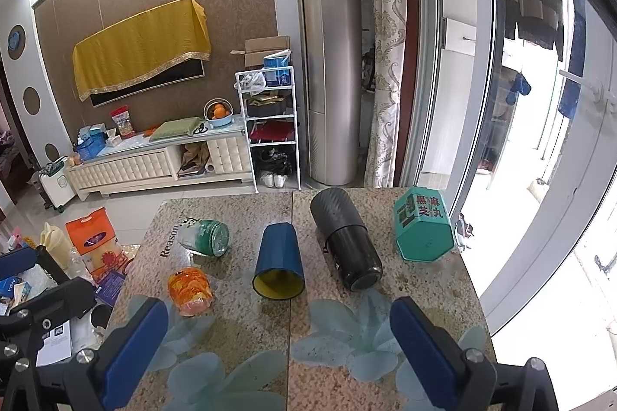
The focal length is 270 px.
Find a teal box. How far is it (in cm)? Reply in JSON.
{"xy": [422, 228], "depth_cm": 37.9}
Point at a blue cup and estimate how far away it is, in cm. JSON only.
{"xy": [278, 260], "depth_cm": 37.5}
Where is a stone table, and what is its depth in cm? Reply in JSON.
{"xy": [333, 404], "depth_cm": 28.2}
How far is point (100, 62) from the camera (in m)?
1.417
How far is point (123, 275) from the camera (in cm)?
79.4
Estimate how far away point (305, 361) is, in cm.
33.3
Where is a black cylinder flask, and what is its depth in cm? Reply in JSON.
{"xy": [346, 240], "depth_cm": 39.6}
